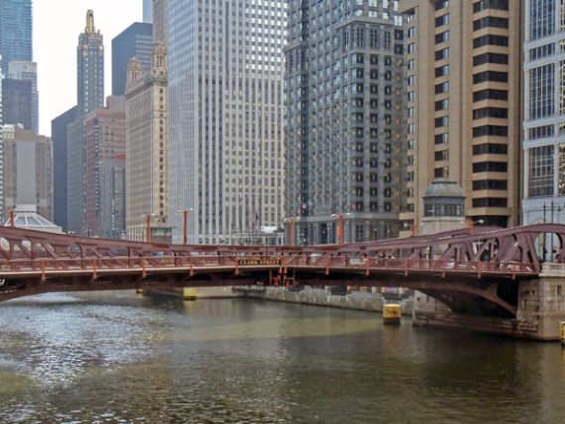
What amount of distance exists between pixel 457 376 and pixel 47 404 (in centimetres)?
2981

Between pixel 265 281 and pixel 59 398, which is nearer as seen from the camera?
pixel 59 398

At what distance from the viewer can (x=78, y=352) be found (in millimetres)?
78513

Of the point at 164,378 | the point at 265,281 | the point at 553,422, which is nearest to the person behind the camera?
the point at 553,422

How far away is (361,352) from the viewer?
259 ft

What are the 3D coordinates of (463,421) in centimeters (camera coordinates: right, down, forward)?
(1040, 1203, 5272)

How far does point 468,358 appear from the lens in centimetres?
7593

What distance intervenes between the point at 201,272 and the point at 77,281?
10.3m

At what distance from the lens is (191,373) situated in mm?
66752

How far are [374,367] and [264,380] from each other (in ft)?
33.9

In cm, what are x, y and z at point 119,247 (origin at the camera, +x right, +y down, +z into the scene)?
(-1295, 279, 7223)

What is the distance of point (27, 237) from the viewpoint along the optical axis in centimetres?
6920

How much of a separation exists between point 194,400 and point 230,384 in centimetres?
588

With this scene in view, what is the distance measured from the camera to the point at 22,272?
65467mm

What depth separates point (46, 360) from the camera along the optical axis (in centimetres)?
7297

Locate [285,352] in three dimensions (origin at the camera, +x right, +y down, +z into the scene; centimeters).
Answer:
(25, 1215, 7893)

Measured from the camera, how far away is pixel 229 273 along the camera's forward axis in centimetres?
7777

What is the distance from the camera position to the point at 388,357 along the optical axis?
75898mm

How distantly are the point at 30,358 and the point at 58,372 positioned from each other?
8.35 meters

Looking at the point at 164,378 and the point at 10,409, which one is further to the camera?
the point at 164,378

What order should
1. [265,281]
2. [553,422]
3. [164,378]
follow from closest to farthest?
[553,422] → [164,378] → [265,281]

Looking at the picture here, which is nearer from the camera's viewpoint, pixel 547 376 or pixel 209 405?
pixel 209 405

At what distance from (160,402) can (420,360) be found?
26262 mm
